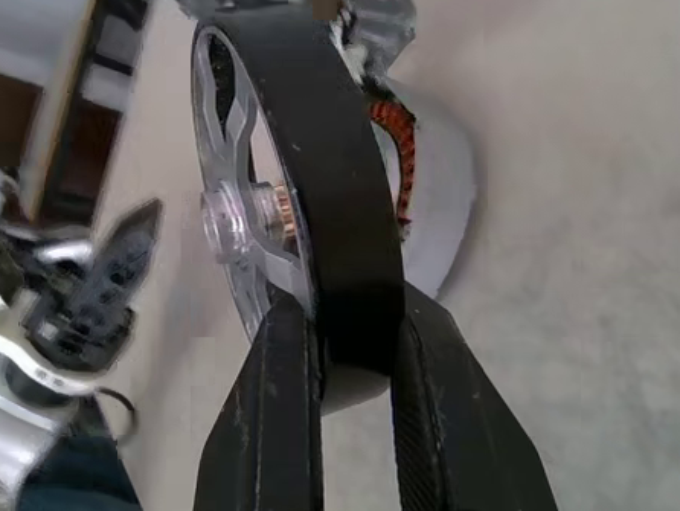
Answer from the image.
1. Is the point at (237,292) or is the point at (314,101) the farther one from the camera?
the point at (237,292)
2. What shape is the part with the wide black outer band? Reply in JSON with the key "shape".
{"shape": "ring"}
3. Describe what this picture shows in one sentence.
Two black gripper fingers hold a round, black-rimmed part with silver spokes over a pale surface, with a white part with a copper-coloured inside behind it and another mechanical device blurred at the left.
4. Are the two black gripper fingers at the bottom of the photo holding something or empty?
They are holding something, with a black-rimmed part between them.
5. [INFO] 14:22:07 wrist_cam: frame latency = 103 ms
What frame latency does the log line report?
The log line reports a frame latency of 103 ms.
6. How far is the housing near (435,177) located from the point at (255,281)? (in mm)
about 75 mm
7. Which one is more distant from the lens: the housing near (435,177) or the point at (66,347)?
the point at (66,347)
